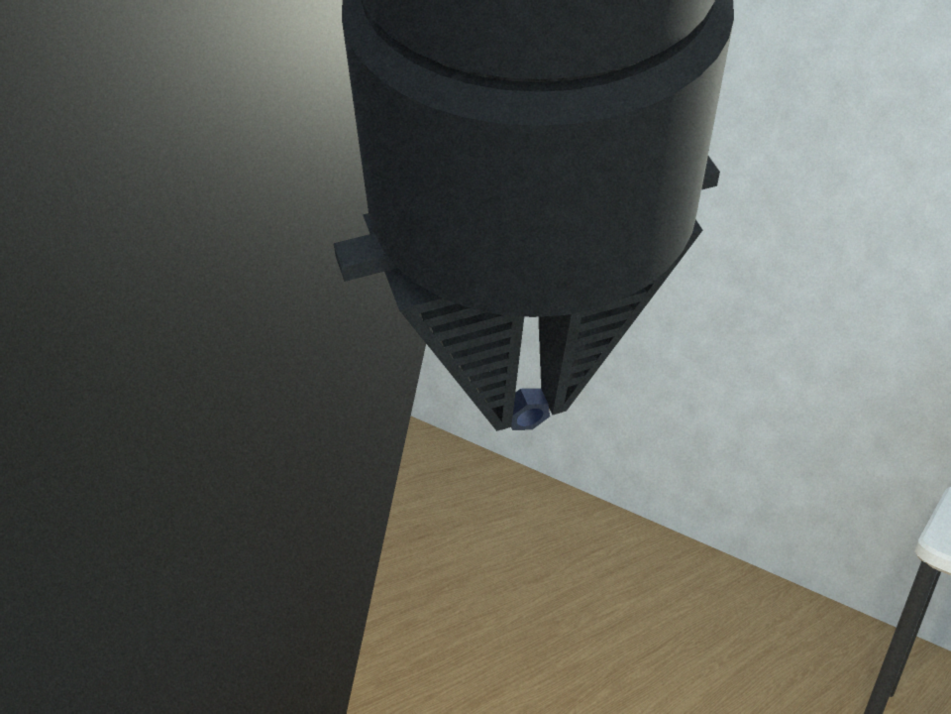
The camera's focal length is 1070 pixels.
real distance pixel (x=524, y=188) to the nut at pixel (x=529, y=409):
132 mm
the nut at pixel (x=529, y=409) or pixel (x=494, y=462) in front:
the nut at pixel (x=529, y=409)
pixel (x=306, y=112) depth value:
516 mm
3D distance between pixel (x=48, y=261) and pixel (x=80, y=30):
93 mm
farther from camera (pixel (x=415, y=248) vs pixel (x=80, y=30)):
pixel (x=80, y=30)
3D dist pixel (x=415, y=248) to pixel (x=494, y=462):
2677 mm
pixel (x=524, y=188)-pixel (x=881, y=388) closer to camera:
pixel (x=524, y=188)
